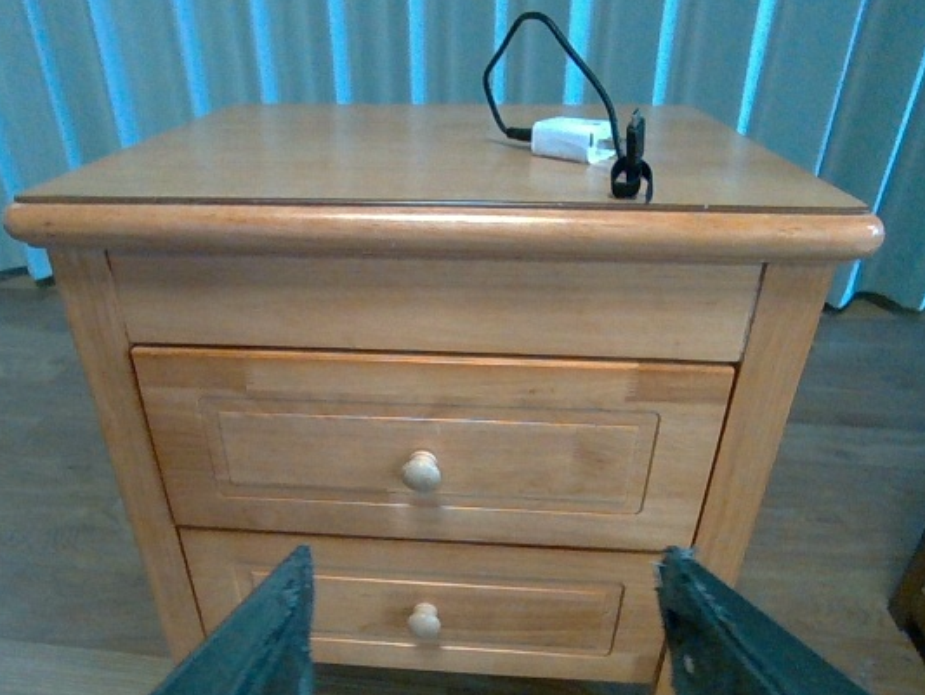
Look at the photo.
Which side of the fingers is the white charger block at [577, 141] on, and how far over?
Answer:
9.5 centimetres to the right
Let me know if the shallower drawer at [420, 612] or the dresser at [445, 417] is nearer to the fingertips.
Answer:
The dresser
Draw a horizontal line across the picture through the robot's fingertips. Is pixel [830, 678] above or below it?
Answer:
Below
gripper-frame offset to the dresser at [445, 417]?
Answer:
0.8 centimetres to the right / 15.6 centimetres down / 30.2 centimetres forward
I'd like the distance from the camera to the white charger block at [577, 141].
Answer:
45.4 centimetres
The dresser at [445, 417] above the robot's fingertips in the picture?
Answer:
Yes
